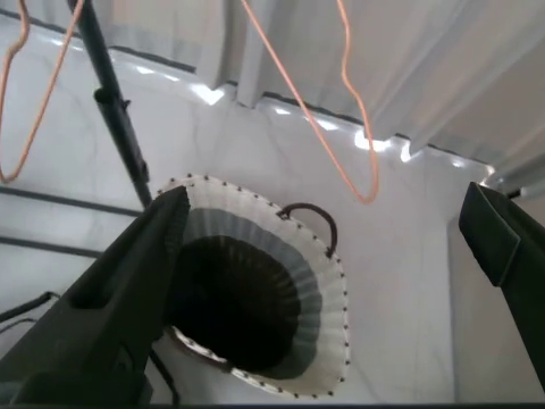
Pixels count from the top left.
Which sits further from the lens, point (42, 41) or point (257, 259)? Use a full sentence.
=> In this photo, of point (257, 259) and point (42, 41), the more distant one is point (42, 41).
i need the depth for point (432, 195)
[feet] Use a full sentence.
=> The z-distance from the camera to point (432, 195) is 5 ft.
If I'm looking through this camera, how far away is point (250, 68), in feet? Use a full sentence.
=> Looking through the camera, point (250, 68) is about 4 ft away.
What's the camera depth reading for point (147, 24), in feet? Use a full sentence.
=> The photo places point (147, 24) at a depth of 4 ft.
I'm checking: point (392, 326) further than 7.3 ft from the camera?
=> no
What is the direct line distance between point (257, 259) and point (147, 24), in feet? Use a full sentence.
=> From point (257, 259) to point (147, 24) it is 3 ft.
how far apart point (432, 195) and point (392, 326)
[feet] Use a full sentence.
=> The direct distance between point (432, 195) and point (392, 326) works out to 2 ft.
